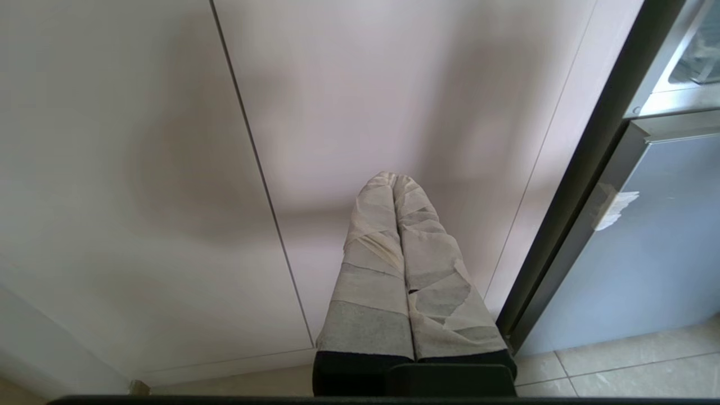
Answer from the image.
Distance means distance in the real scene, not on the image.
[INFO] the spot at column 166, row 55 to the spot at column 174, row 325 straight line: 66 centimetres
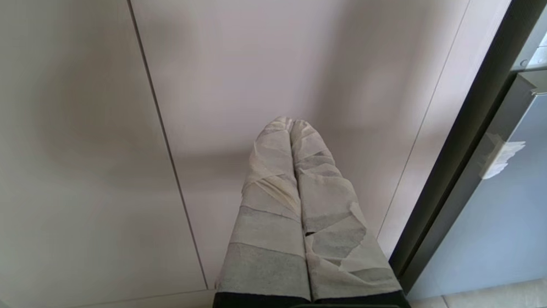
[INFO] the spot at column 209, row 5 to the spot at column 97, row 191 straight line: 42 centimetres
